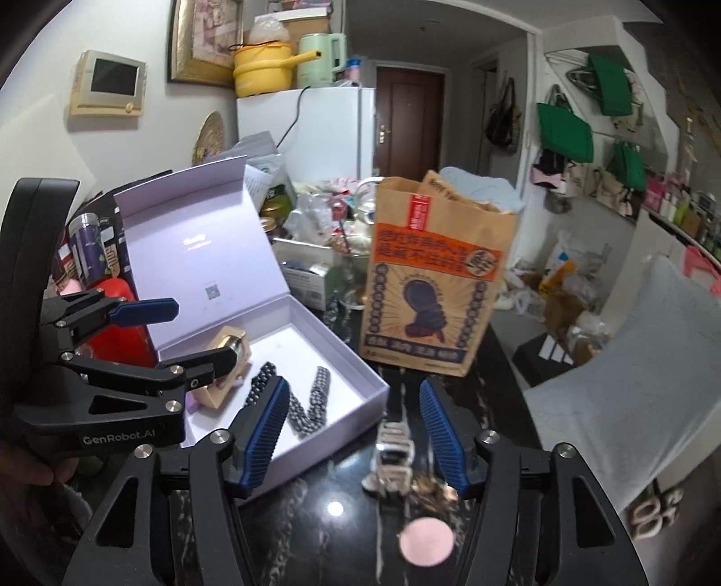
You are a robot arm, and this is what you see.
Could you work out the distance between the pink round disc located at [426, 541] and the gold rectangular case located at [216, 395]?
They're about 27.3 cm apart.
Could you work out the distance between point [383, 287] and the black marbled tabletop located at [316, 532]?
They're about 27.4 cm apart.
Could you work out the distance between point [203, 474] and point [212, 354]?
They're about 9.3 cm apart.
Could you work out the distance between point [273, 421] and point [183, 189]?
They're about 41.9 cm apart.
Could you work out the distance between point [394, 361] and point [572, 418]?
They're about 58.6 cm apart.
Tell me the distance from the viewpoint to point [212, 354].
13.8 cm from the camera.
